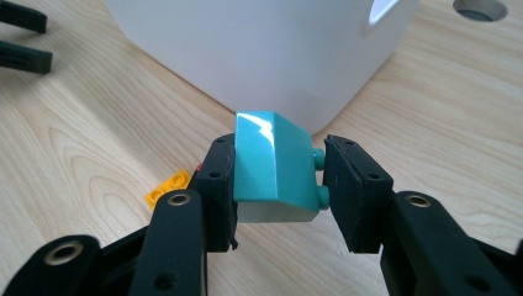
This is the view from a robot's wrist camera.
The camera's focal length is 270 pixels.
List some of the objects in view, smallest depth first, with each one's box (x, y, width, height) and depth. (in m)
white plastic bin: [106, 0, 312, 133], 0.130 m
yellow toy brick: [144, 169, 47, 41], 0.177 m

